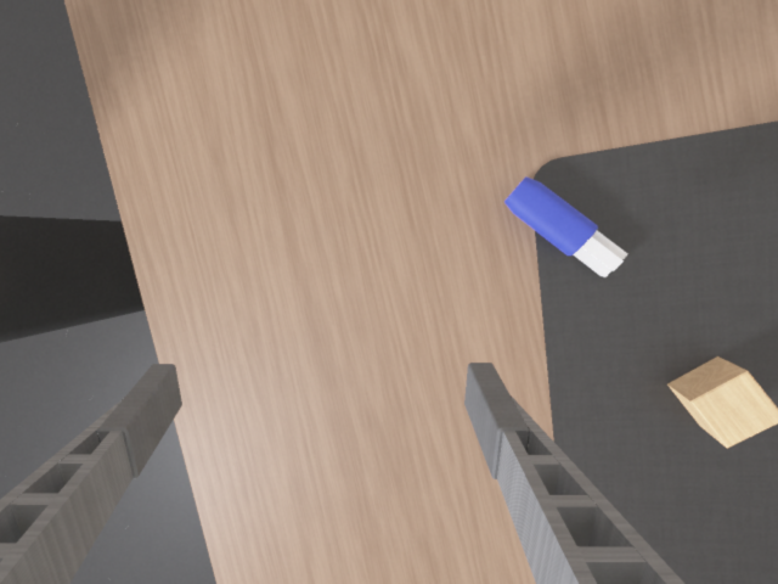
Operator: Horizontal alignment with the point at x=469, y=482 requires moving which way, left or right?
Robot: Right.
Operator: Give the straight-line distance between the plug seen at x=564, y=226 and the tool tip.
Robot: 12 cm.
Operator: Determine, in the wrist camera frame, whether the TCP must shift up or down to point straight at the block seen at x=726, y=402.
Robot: Down.
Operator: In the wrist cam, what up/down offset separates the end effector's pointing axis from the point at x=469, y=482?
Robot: Down 9 cm.
